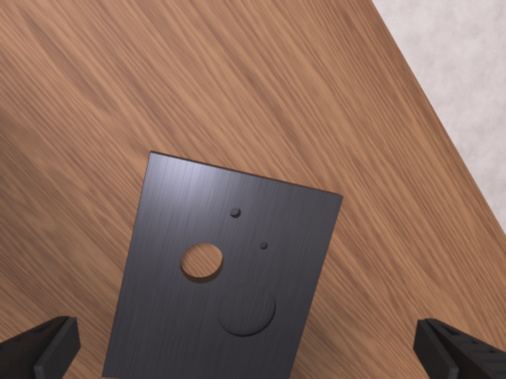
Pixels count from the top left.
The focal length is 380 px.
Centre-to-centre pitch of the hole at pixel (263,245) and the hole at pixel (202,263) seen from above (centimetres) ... 5
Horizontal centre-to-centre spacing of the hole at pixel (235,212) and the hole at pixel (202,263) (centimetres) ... 5
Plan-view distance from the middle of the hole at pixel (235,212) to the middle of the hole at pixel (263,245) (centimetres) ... 4
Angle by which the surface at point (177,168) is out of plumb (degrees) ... 90
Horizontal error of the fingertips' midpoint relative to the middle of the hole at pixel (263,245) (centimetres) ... 7
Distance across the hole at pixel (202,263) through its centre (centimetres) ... 3
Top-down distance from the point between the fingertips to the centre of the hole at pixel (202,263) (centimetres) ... 6
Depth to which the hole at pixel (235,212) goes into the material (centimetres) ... 1
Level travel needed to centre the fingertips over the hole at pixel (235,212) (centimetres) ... 4
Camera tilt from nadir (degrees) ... 17
